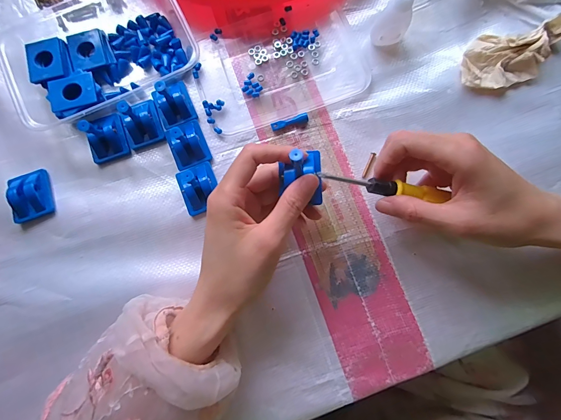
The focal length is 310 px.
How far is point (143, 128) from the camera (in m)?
0.27
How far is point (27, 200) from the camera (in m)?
0.28
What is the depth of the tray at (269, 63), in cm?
32.1
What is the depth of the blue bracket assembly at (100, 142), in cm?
28.8
